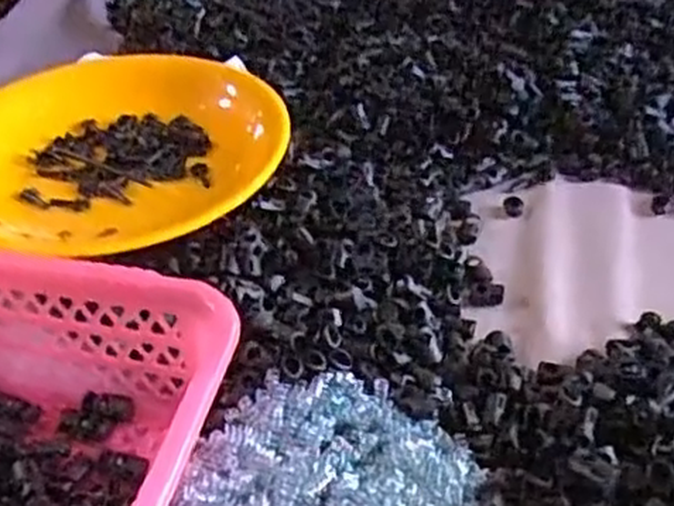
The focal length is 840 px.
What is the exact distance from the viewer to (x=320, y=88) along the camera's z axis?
2.072ft

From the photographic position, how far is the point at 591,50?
62.3 cm

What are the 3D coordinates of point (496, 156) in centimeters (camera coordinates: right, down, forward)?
(11.0, -6.7, 58.5)

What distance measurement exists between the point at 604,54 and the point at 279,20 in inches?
10.48

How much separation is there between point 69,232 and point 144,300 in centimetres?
15.8

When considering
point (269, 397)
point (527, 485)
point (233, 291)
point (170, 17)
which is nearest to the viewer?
point (527, 485)

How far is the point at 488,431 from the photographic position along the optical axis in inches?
16.08

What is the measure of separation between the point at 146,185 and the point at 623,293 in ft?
1.05

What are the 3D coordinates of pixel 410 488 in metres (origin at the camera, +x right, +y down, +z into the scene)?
(0.033, 0.106, 0.379)

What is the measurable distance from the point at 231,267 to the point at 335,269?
6.0 cm

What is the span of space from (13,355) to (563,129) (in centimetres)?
38.8

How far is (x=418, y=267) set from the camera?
49.5cm

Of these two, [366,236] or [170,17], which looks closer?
[366,236]

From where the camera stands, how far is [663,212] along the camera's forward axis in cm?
54.6

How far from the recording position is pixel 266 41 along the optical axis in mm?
689

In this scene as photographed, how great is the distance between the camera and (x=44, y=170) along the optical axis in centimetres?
60.5

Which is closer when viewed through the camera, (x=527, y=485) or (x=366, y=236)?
(x=527, y=485)

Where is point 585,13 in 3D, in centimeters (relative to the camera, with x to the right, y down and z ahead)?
(19.0, -18.3, 64.9)

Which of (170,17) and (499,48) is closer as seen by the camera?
(499,48)

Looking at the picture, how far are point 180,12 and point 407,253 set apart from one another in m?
0.38

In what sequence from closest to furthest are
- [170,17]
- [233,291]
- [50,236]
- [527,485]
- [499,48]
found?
[527,485] < [233,291] < [50,236] < [499,48] < [170,17]

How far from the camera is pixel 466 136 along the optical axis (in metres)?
0.59

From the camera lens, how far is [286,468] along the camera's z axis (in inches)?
15.47
